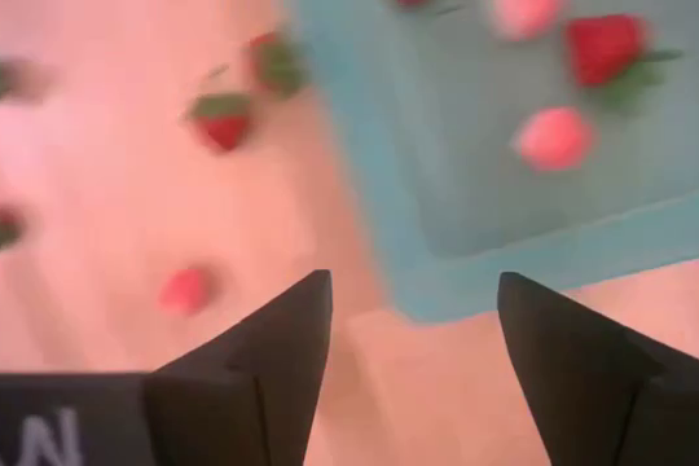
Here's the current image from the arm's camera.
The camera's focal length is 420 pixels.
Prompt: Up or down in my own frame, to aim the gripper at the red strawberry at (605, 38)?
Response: Move up.

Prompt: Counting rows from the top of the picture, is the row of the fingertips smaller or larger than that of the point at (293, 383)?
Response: The row number is smaller for the fingertips.

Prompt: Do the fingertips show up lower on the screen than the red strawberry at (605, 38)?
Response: Yes.

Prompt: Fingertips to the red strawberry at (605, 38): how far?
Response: Close to 158 millimeters.

